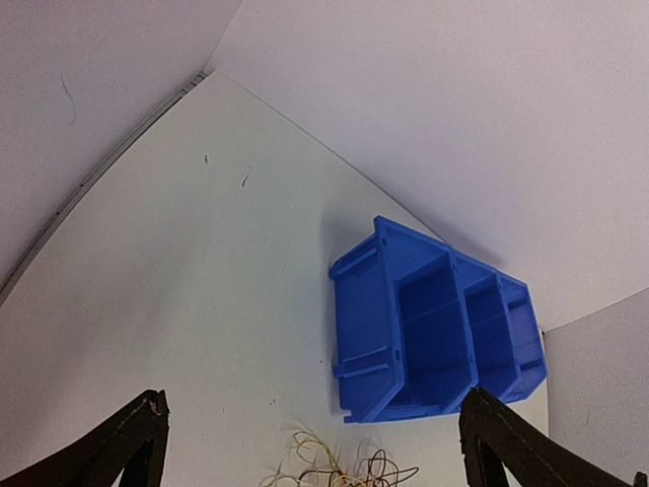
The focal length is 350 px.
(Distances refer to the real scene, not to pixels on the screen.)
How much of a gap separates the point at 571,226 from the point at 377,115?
48.4 centimetres

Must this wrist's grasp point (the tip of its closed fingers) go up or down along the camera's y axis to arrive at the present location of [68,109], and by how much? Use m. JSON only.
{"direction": "up", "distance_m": 0.153}

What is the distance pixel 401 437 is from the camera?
421 millimetres

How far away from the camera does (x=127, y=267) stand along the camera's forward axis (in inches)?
12.73

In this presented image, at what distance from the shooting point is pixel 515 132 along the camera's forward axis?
1.649 ft

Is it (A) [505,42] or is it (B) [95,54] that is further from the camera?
(A) [505,42]

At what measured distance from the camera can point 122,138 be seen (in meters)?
0.379

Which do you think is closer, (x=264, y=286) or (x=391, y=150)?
(x=264, y=286)

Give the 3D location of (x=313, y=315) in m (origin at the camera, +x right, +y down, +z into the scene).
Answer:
(-0.001, 0.099, 0.437)

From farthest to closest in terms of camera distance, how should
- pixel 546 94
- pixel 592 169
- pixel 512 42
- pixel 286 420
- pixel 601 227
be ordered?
pixel 601 227, pixel 592 169, pixel 546 94, pixel 512 42, pixel 286 420

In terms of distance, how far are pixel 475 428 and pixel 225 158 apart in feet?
1.490

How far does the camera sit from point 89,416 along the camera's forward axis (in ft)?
0.773

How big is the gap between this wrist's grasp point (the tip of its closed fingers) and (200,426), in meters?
0.264

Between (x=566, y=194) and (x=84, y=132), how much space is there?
0.767 metres

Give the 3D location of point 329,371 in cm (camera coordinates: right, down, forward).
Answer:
(1.8, 16.7, 41.0)

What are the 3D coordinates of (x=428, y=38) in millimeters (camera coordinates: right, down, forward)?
(167, -294, 433)

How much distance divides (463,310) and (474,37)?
39.5cm

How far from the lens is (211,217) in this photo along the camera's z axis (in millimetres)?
414

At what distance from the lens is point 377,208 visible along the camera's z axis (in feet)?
2.063

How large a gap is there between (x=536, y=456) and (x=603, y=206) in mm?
742

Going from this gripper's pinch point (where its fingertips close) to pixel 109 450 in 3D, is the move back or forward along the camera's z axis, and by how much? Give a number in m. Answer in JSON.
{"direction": "back", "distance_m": 0.033}

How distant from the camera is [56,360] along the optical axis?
0.239 m

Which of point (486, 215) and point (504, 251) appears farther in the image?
point (504, 251)

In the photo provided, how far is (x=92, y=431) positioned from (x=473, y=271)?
1.896ft

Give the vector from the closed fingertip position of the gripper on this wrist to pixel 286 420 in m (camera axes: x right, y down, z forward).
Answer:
(-0.031, 0.150, 0.253)

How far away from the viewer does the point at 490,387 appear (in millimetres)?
493

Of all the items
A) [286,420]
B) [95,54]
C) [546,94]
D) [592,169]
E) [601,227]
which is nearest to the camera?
[95,54]
